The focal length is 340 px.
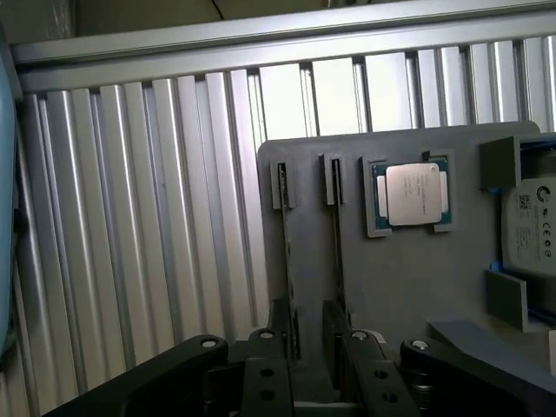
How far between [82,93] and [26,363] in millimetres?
215

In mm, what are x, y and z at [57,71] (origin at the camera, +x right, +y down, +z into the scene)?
(-167, -107, 257)

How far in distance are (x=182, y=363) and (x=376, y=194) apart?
0.18m

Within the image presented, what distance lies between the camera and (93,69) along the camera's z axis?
10.12 inches

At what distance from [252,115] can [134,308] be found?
17.3 cm

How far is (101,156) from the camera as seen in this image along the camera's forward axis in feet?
0.85

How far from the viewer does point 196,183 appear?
26.0 cm

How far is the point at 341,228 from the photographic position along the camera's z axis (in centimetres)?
25.1

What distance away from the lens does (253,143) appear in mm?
258

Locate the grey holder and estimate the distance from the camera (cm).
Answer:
(409, 287), 25.2 cm

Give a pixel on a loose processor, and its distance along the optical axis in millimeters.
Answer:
[411, 192], 236 millimeters

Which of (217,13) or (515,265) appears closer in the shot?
(515,265)

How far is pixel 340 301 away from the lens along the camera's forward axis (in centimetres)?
24.9

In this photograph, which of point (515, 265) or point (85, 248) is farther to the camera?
point (85, 248)

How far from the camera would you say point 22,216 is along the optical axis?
0.838ft

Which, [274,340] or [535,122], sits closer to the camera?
[274,340]

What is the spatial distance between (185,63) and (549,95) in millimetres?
276

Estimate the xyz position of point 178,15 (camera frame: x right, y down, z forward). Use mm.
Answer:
(-317, -633, 1087)

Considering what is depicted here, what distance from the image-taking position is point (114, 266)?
0.26m
